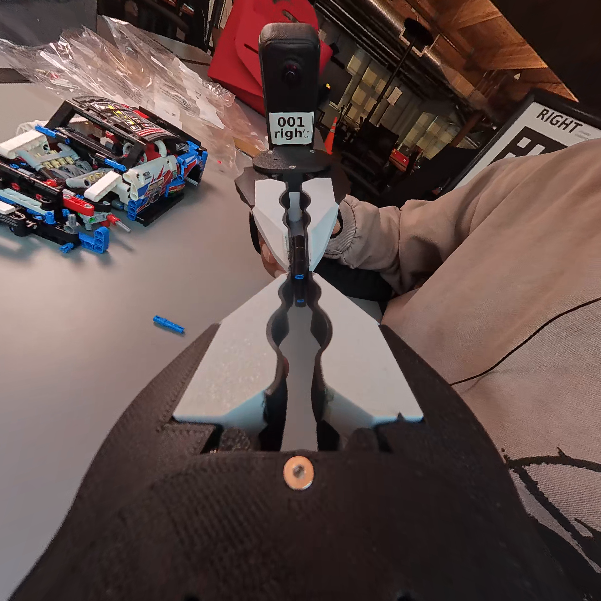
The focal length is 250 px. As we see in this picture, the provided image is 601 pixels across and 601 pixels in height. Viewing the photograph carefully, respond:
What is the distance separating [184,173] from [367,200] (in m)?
0.906

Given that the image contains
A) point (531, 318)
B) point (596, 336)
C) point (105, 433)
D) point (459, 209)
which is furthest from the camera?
point (459, 209)

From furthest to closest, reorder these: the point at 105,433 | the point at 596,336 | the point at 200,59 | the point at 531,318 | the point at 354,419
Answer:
the point at 200,59, the point at 531,318, the point at 596,336, the point at 105,433, the point at 354,419

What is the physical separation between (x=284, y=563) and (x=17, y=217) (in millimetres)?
267

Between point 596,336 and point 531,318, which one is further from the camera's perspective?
point 531,318

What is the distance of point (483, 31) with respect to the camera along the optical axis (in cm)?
426.4

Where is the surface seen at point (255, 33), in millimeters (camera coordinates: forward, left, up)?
(735, 130, 777)

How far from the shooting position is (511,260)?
0.254 metres

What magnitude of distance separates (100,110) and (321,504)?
0.365 m

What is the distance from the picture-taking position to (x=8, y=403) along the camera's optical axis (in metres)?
0.132

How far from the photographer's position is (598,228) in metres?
0.212

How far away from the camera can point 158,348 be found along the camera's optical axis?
191 mm

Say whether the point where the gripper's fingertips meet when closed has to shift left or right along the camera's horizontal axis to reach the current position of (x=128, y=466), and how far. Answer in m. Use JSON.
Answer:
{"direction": "left", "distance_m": 0.037}

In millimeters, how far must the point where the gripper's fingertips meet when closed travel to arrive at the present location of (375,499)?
119

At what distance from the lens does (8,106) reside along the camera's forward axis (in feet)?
0.966

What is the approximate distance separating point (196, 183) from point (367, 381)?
1.249 ft

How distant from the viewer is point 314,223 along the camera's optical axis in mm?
168

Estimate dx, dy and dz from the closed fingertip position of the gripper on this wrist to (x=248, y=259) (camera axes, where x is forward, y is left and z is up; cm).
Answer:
(17.5, 6.7, 3.9)

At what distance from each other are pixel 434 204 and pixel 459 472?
16.00 inches

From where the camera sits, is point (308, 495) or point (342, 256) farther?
point (342, 256)

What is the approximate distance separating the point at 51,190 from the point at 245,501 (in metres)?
0.270

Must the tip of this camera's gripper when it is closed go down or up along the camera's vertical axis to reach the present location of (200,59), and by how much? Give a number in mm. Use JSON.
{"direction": "up", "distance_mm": 1001}

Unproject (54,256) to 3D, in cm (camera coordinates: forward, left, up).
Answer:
(19.9, 19.4, 3.5)

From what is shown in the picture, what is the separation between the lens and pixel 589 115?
0.543 metres

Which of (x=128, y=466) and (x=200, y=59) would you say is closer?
(x=128, y=466)

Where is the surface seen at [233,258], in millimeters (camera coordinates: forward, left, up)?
(313, 83, 53)

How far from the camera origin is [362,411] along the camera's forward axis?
65 millimetres
